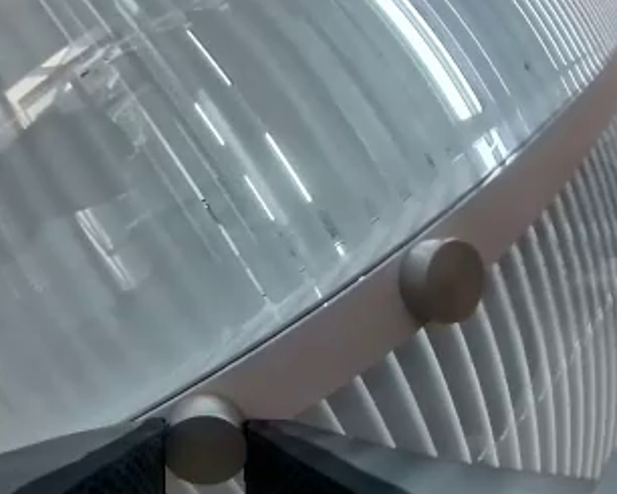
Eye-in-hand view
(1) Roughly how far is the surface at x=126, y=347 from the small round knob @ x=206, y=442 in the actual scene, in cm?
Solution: 5.5 cm
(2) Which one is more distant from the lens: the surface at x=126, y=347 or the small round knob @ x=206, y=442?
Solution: the surface at x=126, y=347
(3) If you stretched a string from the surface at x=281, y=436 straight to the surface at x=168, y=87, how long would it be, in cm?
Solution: 14.6 cm
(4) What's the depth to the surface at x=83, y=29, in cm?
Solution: 10.6 cm
